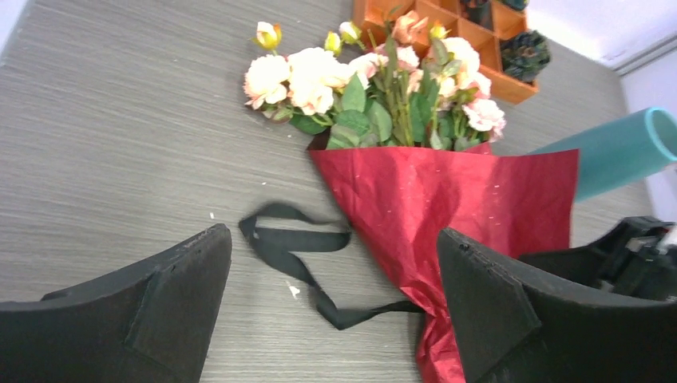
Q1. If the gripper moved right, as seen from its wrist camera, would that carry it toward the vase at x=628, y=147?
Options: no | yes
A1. yes

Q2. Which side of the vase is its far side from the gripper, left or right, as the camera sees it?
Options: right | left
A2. right

